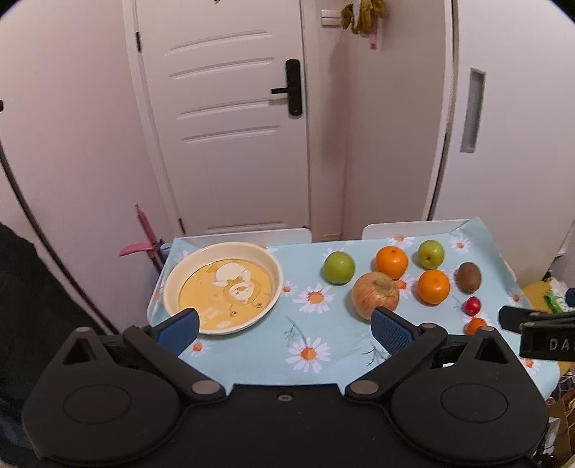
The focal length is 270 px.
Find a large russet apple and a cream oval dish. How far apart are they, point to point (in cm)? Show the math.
Large russet apple: at (374, 289), depth ≈ 35.4 cm
Cream oval dish: at (232, 283), depth ≈ 45.7 cm
Offset in the image plane ≈ 21.4 cm
Depth offset = 45.7 − 35.4 = 10.3 cm
Straight-line distance = √(offset in the image plane² + depth offset²) = √(21.4² + 10.3²) = 23.7 cm
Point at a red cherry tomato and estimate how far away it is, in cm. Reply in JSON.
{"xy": [472, 306], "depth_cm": 35.7}
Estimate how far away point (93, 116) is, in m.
0.720
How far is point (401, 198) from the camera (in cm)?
70.1
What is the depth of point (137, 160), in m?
1.091
